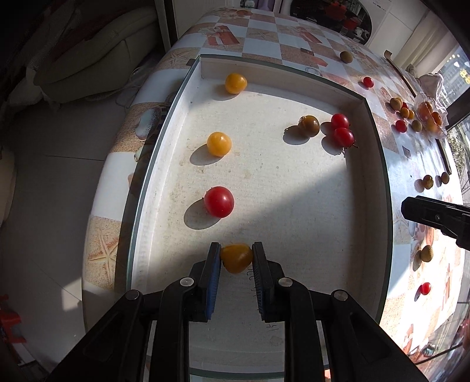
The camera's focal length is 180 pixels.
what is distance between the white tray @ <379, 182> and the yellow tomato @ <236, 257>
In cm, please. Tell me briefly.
The 3D distance between the white tray @ <379, 182> and the yellow tomato @ <236, 257> comes to 15.5 cm.
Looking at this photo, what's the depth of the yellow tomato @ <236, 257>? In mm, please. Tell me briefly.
The distance from the camera to the yellow tomato @ <236, 257> is 111 mm.
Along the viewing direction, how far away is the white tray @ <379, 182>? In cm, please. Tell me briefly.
The distance between the lens and the white tray @ <379, 182> is 13.9 cm.
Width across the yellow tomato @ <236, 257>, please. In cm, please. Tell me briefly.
From the image, the width of the yellow tomato @ <236, 257> is estimated at 2.1 cm.
